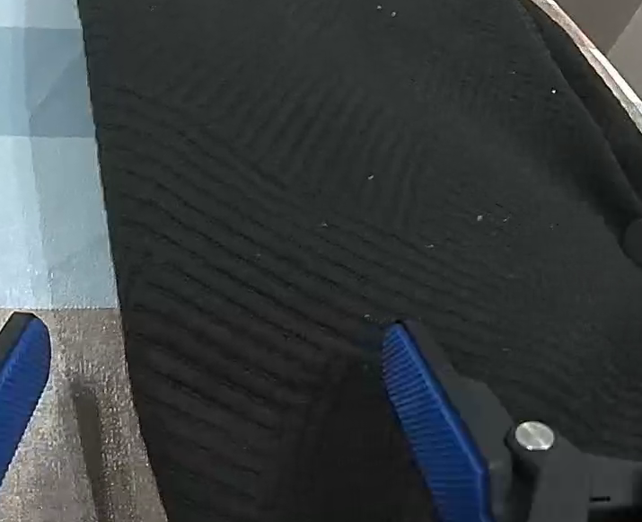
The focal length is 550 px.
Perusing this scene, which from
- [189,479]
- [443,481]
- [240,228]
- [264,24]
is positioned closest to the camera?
[443,481]

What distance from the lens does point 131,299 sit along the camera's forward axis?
133 mm

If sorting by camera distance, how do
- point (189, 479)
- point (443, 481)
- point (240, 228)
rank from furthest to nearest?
point (240, 228)
point (189, 479)
point (443, 481)

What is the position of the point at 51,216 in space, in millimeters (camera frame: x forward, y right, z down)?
(163, -86, -13)

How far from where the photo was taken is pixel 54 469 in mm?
125

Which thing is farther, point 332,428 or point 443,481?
point 332,428

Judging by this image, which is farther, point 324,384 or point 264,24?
point 264,24

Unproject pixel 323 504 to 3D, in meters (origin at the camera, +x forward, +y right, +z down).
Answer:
(0.128, 0.003, 0.060)

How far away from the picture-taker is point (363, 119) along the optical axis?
0.655 ft

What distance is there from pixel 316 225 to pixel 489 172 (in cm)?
9.2

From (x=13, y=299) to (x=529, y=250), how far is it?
18.0cm

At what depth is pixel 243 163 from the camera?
16.5 centimetres

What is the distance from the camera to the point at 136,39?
17.6 cm

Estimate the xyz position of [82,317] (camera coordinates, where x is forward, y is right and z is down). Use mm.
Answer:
(151, -69, 18)

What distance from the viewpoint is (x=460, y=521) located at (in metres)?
0.08

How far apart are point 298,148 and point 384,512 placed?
114 mm

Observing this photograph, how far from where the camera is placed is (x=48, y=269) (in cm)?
15.4

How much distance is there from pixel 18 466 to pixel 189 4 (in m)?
0.18

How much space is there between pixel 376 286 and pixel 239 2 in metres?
0.13

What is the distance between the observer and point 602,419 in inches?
6.77

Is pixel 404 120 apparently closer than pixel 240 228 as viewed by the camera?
No

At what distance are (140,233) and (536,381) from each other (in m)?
0.13

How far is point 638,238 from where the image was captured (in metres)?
0.24
